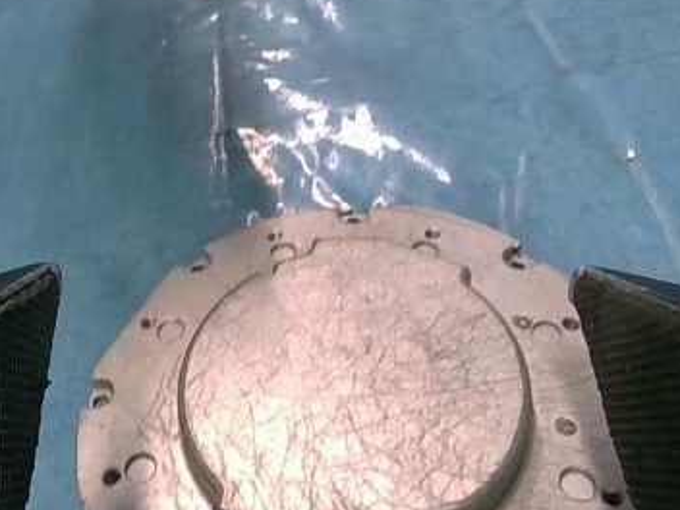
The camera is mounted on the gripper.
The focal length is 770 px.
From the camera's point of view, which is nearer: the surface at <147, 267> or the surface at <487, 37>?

The surface at <147, 267>.

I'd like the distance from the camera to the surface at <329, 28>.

About 25.9 cm.

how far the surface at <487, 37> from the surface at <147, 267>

About 13.0 cm.

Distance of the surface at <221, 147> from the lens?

About 22.7 cm.

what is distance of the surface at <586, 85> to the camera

About 23.1 cm.

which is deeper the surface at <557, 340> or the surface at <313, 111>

The surface at <313, 111>.

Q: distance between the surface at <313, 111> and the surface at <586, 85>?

About 7.8 cm.

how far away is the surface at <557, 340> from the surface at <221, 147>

About 12.9 cm.

